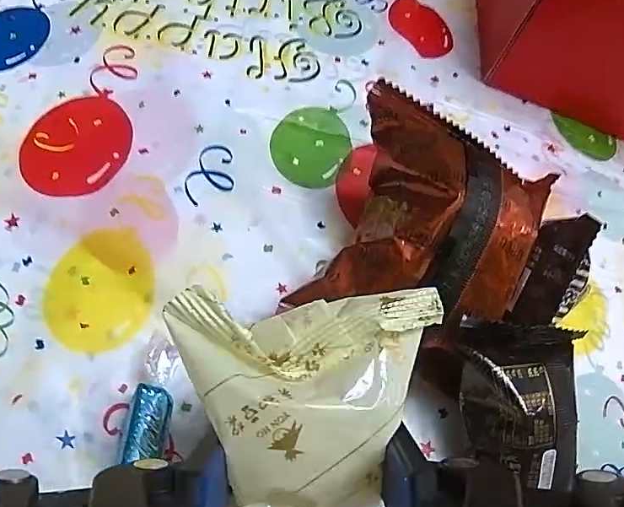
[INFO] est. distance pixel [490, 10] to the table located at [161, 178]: 21 cm
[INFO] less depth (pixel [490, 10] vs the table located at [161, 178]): the table located at [161, 178]
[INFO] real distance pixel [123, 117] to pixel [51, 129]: 3 cm
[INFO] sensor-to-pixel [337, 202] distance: 25 cm
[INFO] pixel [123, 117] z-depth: 25 cm
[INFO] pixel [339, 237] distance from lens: 24 cm
